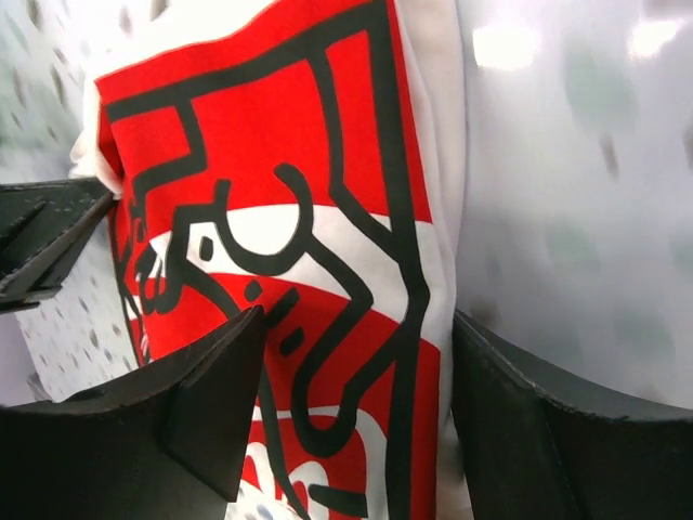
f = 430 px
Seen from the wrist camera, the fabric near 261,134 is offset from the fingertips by 3.1 centimeters to the left.
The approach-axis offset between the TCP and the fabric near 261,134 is 4.6 centimeters.
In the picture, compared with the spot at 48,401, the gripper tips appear higher.
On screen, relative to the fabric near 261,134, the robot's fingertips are lower.
